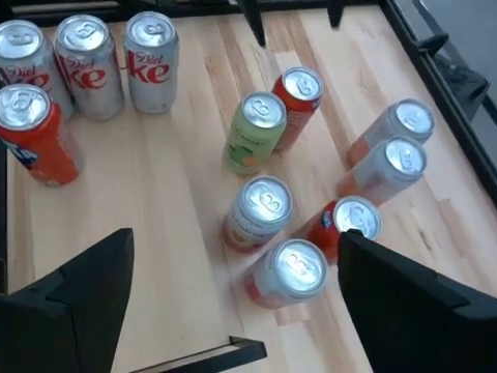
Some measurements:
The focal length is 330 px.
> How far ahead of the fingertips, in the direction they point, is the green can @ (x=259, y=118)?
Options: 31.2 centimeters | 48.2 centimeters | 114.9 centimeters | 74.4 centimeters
31.2 centimeters
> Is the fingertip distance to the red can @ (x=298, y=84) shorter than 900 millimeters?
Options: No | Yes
Yes
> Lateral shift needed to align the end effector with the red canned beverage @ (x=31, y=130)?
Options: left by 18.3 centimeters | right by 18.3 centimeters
left by 18.3 centimeters
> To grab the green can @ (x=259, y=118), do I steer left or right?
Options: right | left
right
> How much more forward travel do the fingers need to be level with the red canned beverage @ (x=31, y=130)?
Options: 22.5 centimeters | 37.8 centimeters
22.5 centimeters
